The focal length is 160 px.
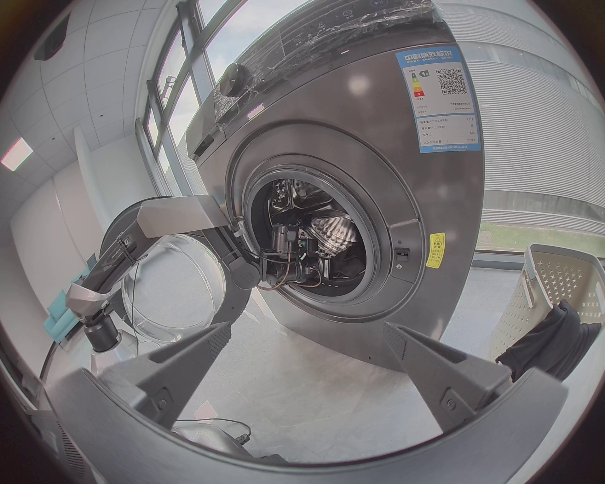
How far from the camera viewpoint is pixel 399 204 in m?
0.18

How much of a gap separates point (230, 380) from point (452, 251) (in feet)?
2.71

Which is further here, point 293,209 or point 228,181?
point 293,209

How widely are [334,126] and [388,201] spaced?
4.54 inches

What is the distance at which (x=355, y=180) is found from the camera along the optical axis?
0.20m

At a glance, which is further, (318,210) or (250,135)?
(318,210)

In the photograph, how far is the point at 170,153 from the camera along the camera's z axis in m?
1.94

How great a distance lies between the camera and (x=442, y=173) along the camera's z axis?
133 millimetres

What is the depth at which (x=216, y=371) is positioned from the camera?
55.9 centimetres

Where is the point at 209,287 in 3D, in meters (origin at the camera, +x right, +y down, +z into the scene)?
(-0.246, 0.120, 0.388)

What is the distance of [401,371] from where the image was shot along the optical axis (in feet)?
1.25

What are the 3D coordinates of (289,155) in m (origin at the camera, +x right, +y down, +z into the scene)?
(-0.020, -0.134, 0.236)

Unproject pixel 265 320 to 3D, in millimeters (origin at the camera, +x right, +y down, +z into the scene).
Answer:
(-189, 401, 772)

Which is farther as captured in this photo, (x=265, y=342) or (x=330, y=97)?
(x=265, y=342)

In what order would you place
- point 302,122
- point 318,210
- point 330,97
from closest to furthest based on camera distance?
point 330,97 < point 302,122 < point 318,210

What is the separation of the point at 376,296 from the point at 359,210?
175mm

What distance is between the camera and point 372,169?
18.0 cm

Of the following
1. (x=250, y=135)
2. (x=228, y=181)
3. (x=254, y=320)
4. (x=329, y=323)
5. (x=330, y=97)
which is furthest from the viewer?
(x=254, y=320)

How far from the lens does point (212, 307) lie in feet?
1.37

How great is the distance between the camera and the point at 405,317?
0.867 ft

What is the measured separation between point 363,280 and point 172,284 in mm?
466

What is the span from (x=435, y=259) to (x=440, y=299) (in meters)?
0.08

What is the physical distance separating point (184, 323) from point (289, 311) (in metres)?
0.35
